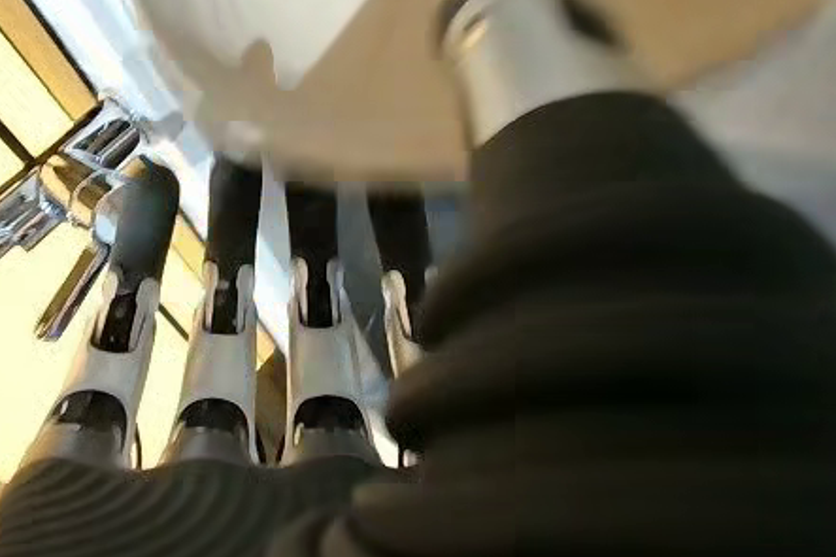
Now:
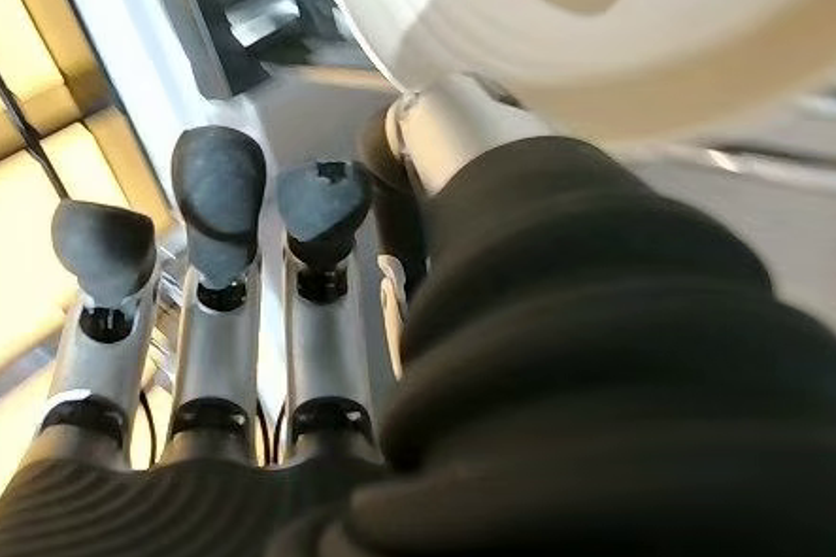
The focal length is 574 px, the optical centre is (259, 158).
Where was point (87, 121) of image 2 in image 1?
out of view
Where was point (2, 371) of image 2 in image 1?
out of view
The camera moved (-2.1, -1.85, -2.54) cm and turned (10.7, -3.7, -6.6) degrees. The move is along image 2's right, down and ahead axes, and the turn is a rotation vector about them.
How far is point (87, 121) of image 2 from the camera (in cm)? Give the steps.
In image 1: out of view, so can't triangulate
Depth: about 40.3 cm
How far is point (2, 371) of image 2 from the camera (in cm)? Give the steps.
In image 1: out of view, so can't triangulate
Depth: about 34.4 cm
